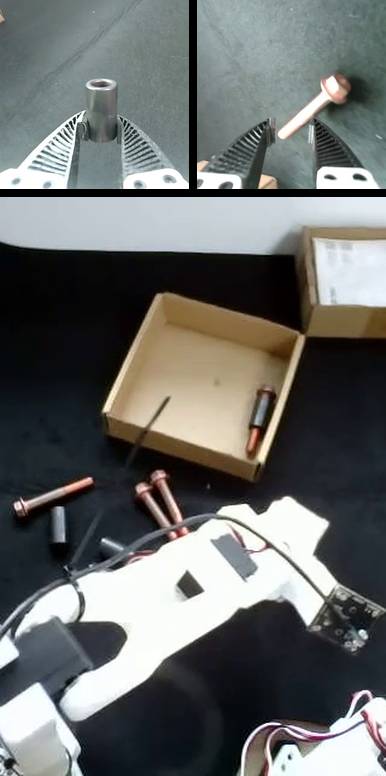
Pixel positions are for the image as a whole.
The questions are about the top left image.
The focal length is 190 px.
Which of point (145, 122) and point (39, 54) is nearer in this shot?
point (145, 122)

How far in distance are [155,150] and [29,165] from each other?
5.9 centimetres

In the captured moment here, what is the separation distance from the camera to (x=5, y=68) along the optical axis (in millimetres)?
334

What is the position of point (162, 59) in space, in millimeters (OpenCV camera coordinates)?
(113, -57, 310)

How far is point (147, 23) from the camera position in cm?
36.1

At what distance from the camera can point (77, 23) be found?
15.01 inches

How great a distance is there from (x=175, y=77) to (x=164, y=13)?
158 mm

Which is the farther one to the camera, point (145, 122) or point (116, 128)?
point (145, 122)

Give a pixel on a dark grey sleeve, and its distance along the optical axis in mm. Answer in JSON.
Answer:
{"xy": [101, 101], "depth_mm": 114}

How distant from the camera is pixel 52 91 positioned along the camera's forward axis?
0.298 m

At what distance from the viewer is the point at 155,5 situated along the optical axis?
0.388 m

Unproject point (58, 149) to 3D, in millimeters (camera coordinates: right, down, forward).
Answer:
(-18, 28, 98)

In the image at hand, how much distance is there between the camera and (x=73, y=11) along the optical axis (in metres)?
0.404

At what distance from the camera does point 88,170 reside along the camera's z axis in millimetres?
231

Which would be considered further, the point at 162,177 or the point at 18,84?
the point at 18,84

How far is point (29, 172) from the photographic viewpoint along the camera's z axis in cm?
8.1

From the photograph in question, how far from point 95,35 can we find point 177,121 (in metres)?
0.211

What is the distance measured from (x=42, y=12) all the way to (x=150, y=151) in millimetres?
403
